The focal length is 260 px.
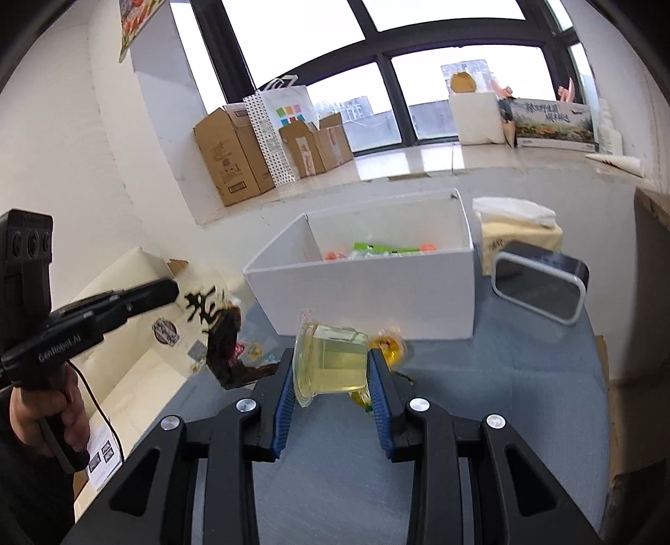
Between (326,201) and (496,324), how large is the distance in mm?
481

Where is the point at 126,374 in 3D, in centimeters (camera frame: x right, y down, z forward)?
(-98.7, 41.0, 91.3)

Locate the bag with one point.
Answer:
[222, 335]

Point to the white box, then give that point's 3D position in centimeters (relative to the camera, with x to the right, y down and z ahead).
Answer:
[369, 294], at (4.3, 0.5, 28.2)

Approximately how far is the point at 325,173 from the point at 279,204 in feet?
0.845

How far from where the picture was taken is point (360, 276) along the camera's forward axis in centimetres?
27.2

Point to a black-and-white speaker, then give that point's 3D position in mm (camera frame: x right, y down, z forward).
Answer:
[540,285], at (254, -6, 234)

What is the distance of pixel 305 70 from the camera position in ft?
2.765

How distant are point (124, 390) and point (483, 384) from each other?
1.273 meters

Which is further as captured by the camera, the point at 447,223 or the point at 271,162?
the point at 271,162

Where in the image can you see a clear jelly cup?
(331, 361)

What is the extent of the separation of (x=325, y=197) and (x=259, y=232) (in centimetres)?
27.7

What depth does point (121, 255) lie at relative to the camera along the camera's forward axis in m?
1.024

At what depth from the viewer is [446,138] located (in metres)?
0.818

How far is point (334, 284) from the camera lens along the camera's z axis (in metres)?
0.291

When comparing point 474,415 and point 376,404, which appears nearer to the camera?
point 376,404

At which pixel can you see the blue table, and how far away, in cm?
(524, 398), 18.3 cm

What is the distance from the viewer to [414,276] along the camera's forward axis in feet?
0.813

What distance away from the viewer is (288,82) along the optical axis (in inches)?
30.82

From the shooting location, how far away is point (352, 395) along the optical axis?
0.262 m

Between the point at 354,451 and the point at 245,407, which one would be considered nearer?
the point at 245,407

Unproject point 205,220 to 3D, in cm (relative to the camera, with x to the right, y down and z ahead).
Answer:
(-50.2, -28.2, 93.2)
